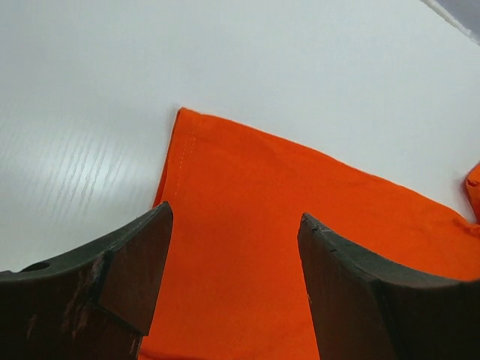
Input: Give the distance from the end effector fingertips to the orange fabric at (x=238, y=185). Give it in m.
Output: roughly 0.114 metres
